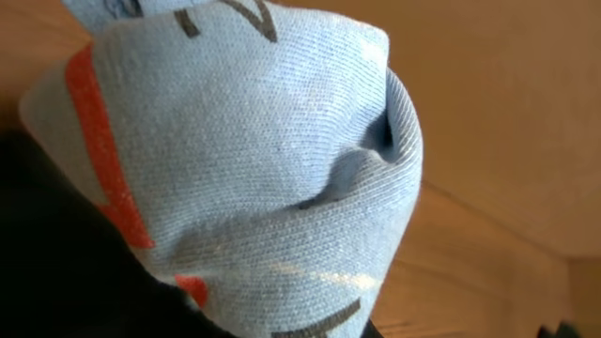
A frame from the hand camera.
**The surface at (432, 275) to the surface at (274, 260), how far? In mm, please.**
581 millimeters

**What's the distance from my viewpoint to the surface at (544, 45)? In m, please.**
0.264 meters

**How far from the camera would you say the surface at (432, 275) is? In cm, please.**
56.5 centimeters

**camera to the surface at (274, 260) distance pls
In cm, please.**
7.1 centimeters

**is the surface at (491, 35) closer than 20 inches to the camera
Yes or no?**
Yes

